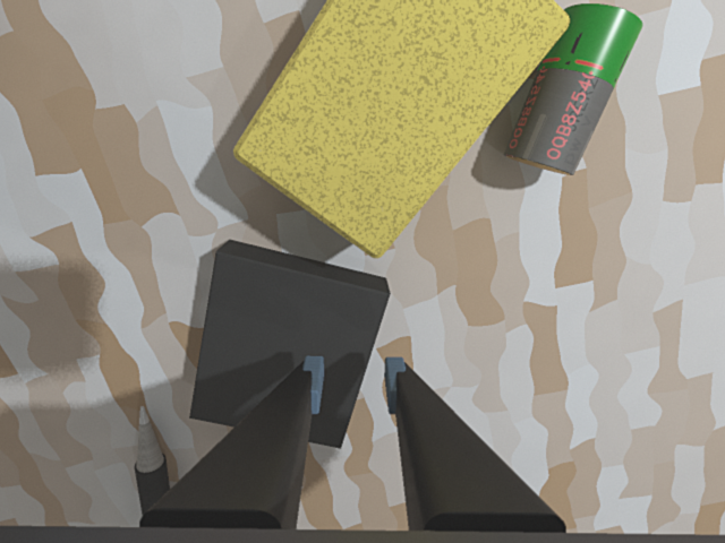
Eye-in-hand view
3D dist the sponge at [391, 104] to the marker at [150, 466]: 0.20 meters
the surface at [475, 198] camera range: 0.17 meters
depth to the battery at [573, 87]: 0.13 meters
more distant: the marker at [150, 466] or the sponge at [391, 104]: the marker
the box at [282, 328] depth estimate: 0.16 meters
d(the battery at [573, 87], the surface at [655, 260]): 0.10 meters
